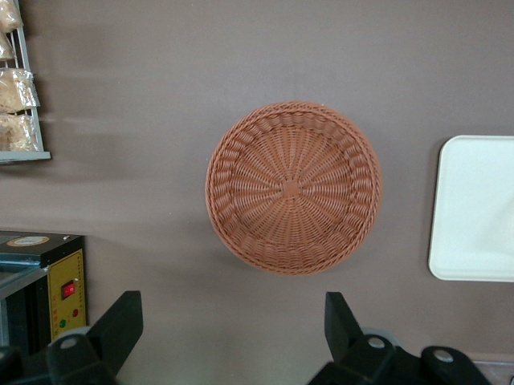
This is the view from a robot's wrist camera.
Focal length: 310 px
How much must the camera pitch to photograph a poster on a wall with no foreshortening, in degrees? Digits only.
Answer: 82
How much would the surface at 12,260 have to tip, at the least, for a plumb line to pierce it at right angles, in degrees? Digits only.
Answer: 29
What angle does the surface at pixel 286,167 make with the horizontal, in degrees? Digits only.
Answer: 2
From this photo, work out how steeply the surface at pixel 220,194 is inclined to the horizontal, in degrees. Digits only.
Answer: 54
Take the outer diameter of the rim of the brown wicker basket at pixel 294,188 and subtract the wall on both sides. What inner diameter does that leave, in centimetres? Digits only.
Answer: 27.5
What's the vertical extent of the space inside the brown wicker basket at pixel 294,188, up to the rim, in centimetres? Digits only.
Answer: 4.5
